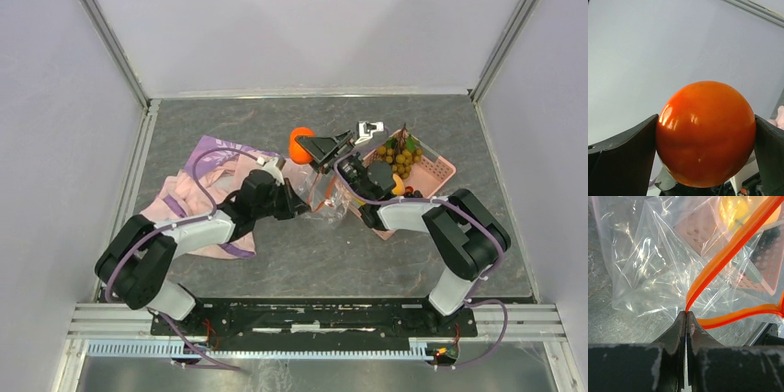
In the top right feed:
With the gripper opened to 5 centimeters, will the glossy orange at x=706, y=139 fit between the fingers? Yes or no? No
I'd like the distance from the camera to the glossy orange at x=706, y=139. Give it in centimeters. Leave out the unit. 10.1
